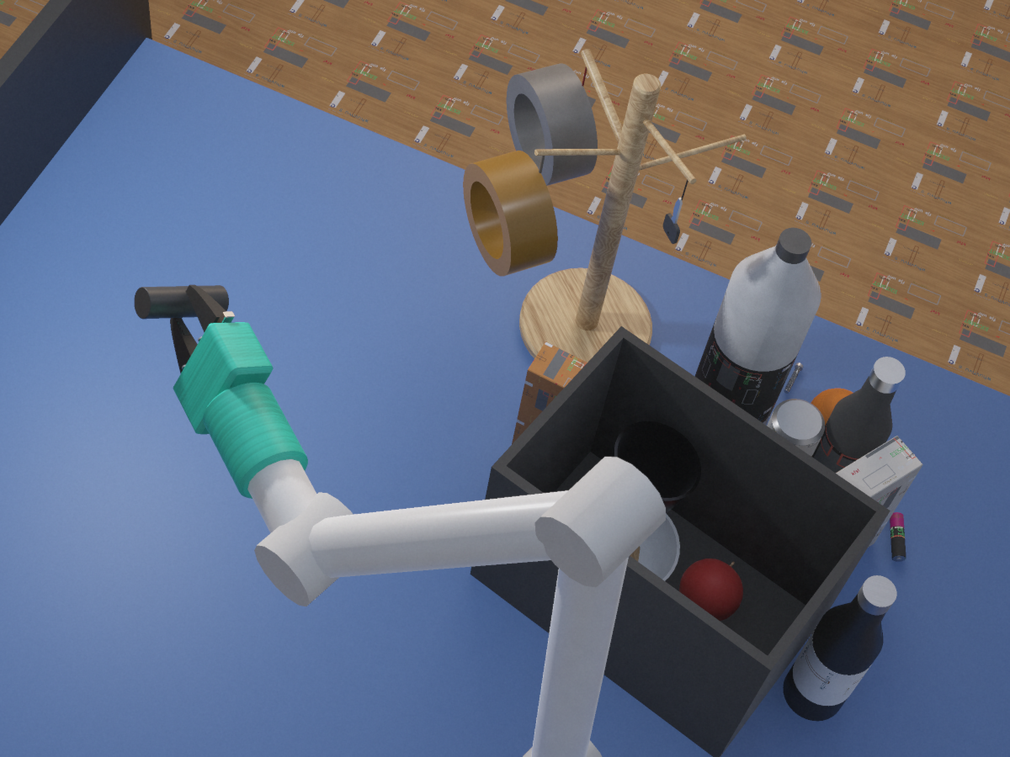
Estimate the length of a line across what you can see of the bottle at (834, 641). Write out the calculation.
True size ~ 5.9 cm
Opposite edges: (815, 628), (870, 665)
Size in the image = sqrt((870 - 815)**2 + (665 - 628)**2) = 66 px
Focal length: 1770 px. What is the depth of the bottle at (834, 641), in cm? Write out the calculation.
Distance = focal length * true size / size in the image = 1770 * 5.9 / 66 = 158.2 cm
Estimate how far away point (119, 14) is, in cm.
198.8
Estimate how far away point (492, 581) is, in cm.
173.5
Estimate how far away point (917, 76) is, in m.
3.242
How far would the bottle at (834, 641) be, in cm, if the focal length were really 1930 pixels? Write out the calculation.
Distance = focal length * true size / size in the image = 1930 * 5.9 / 66 = 172.5 cm
